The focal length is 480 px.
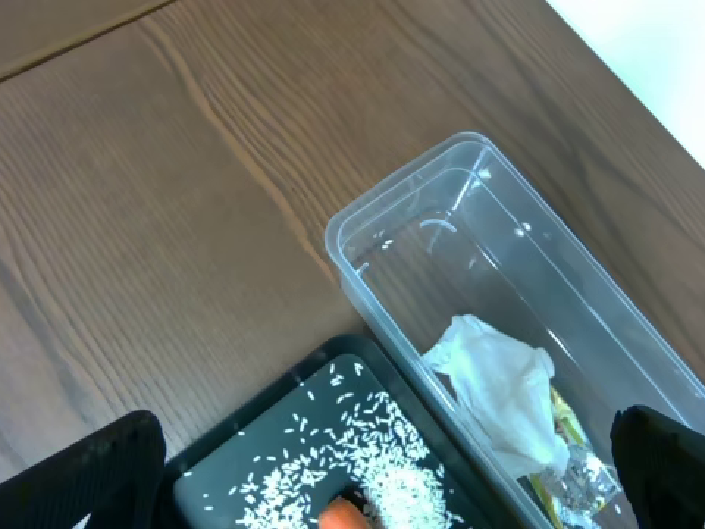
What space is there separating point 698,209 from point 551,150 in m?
0.15

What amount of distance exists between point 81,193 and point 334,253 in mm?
232

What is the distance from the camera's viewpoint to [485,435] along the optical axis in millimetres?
337

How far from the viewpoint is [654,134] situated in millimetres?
445

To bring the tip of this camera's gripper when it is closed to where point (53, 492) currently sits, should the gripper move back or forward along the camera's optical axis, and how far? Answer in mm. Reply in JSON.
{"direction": "back", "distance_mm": 27}

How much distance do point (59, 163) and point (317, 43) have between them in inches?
9.58

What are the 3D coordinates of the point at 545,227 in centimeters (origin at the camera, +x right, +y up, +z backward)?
(14.0, 2.7, -33.6)

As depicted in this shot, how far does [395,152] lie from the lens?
1.383 ft

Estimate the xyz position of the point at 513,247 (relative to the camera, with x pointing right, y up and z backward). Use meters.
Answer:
(0.133, 0.014, -0.385)

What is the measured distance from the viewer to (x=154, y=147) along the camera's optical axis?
0.41m

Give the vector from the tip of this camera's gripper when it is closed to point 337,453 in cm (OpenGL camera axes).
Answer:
(-1.7, -10.2, -25.0)

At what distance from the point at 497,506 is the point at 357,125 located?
0.33 meters

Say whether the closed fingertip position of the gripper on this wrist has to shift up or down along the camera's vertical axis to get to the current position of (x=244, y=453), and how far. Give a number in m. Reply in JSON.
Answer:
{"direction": "down", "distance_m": 0.099}

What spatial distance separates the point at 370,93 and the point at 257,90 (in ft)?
0.33

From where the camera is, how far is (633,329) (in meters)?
0.31

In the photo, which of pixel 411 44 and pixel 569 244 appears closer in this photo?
pixel 569 244

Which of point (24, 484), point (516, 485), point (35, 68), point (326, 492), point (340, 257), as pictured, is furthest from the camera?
point (35, 68)

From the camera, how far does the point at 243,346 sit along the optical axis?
365 mm

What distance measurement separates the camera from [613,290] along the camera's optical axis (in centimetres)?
30.8

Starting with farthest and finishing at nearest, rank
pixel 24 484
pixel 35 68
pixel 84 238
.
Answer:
1. pixel 35 68
2. pixel 84 238
3. pixel 24 484

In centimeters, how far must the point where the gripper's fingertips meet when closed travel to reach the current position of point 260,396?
27.6

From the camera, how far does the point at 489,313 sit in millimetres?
383

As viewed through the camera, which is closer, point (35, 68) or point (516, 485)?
point (516, 485)

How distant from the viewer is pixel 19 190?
1.265 feet

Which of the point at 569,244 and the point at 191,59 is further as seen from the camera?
the point at 191,59

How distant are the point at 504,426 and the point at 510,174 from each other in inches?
7.20

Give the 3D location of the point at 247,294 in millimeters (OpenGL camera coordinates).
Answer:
(-80, -23, -376)
